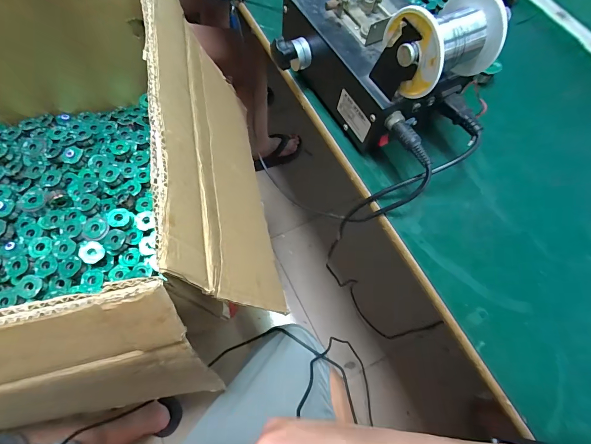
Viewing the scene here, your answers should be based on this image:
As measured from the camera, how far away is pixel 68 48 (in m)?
0.520

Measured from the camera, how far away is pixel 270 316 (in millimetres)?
1023

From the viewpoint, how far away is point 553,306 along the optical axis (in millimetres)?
289

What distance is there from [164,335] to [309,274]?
0.832 meters

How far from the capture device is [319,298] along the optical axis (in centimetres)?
103.5

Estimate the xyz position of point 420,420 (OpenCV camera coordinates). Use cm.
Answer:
(35.2, 55.8, 88.8)

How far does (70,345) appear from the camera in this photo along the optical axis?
9.76 inches

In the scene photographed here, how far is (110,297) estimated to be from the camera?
22.4 cm

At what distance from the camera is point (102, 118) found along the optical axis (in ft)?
1.981

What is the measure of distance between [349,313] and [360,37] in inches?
33.57

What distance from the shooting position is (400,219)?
315mm

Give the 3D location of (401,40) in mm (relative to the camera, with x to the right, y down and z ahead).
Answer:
(81, -139, 238)

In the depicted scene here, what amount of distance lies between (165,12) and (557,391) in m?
0.567

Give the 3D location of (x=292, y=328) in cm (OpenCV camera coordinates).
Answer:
(-0.6, 20.4, 60.2)

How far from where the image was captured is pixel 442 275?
29.5 cm

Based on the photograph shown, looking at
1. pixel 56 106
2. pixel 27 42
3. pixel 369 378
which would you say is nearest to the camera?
pixel 27 42

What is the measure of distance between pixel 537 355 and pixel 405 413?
790 millimetres

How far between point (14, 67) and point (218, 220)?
19.09 inches

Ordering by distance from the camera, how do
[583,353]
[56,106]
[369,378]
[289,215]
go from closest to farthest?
[583,353] < [56,106] < [369,378] < [289,215]

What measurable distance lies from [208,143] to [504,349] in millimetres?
391

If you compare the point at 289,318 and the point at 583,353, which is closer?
the point at 583,353

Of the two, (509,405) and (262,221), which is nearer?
(509,405)
